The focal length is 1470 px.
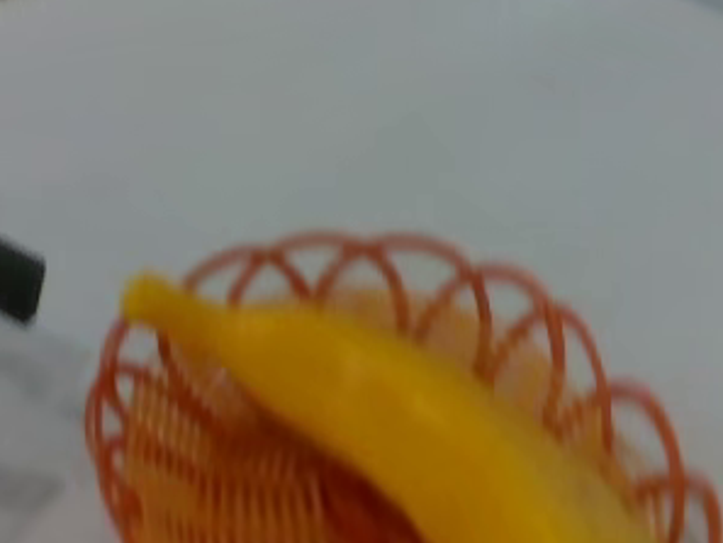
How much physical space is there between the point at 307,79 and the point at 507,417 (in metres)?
0.308

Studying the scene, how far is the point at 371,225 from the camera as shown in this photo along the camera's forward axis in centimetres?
49.6

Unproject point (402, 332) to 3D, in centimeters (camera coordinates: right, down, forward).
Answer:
(1.1, 1.6, 38.8)

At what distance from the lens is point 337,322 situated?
351mm

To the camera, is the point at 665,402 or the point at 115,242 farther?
the point at 115,242

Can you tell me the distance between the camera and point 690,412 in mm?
398

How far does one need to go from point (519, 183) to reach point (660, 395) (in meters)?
0.126

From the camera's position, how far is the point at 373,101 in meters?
0.576

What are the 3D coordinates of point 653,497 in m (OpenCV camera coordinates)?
(0.067, 0.052, 0.351)

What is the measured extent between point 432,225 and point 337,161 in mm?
61

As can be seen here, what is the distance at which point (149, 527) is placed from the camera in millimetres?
334

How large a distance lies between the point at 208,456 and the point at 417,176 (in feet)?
0.601

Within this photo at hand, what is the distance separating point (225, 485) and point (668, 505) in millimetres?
105

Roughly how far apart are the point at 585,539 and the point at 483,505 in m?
0.023

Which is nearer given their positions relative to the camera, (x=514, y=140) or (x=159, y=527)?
(x=159, y=527)

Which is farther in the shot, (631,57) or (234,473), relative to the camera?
(631,57)

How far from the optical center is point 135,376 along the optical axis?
1.214ft

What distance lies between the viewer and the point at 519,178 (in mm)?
511

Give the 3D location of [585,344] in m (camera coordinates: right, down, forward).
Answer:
(0.061, 0.020, 0.411)

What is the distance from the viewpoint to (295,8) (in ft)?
2.186

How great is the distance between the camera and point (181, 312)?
36.4 centimetres
